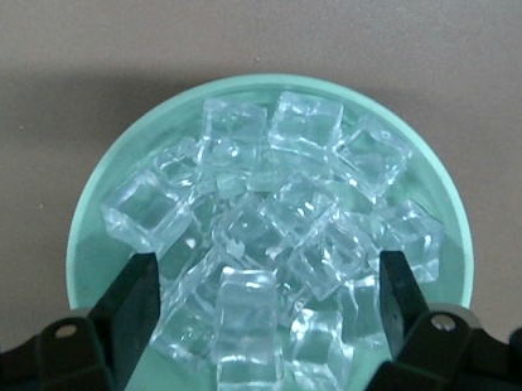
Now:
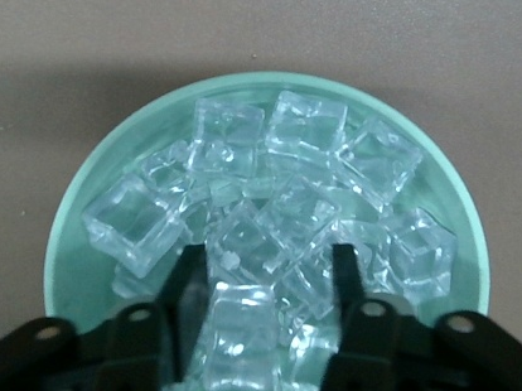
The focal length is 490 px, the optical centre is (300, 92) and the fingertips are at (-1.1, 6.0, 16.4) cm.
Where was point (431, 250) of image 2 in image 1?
[421, 238]
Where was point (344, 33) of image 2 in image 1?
[341, 38]
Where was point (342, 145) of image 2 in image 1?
[338, 141]
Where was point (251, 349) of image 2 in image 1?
[255, 326]
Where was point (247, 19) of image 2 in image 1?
[251, 25]
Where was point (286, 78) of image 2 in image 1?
[287, 80]
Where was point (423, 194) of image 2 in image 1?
[413, 187]
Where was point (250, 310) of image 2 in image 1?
[254, 292]
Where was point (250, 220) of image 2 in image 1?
[254, 210]
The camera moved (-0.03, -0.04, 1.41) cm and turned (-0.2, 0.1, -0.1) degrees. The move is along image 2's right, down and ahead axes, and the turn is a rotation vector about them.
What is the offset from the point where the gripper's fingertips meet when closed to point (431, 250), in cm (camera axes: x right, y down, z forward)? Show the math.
In image 1: (421, 238)
Lens distortion: small
With the camera's turn undone = (421, 238) rotated by (0.2, -0.1, 0.1) degrees = (420, 236)
Shift in y = 236 - 250 = -14 px
Pixels from centre = 236 - 92 = 144 px
Depth = (focal length · move down - pixels from centre · move ahead) / shift = (490 · (-0.04) - 144 · 1.41) / (-14) = (-19.6 - 203.04) / (-14) = -222.64 / (-14) = 15.9 cm
Right of the camera = (x - centre x) · depth / focal length = (431 - 300) · 15.9 / 490 = 4.3 cm
Down from the camera = (y - centre y) · depth / focal length = (250 - 92) · 15.9 / 490 = 5.1 cm
From the fingertips = (right, down, depth) - fingertips = (4.3, 5.1, 15.9) - (-1.1, 6.0, 16.4) = (5.4, -0.9, -0.5) cm
Between the fingers? no
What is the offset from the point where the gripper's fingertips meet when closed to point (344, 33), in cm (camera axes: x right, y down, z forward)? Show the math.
In image 1: (341, 38)
Lens distortion: small
With the camera's turn undone = (341, 38) rotated by (0.2, -0.1, 0.1) degrees = (340, 36)
Shift in x = 340 - 344 = -4 px, too small to triangulate
Estimated depth ≈ 19.4 cm
Right of the camera = (x - centre x) · depth / focal length = (344 - 300) · 19.4 / 490 = 1.7 cm
Down from the camera = (y - centre y) · depth / focal length = (33 - 92) · 19.4 / 490 = -2.3 cm
From the fingertips = (right, down, depth) - fingertips = (1.7, -2.3, 19.4) - (-1.1, 6.0, 16.4) = (2.8, -8.3, 3.0) cm
Between the fingers? no
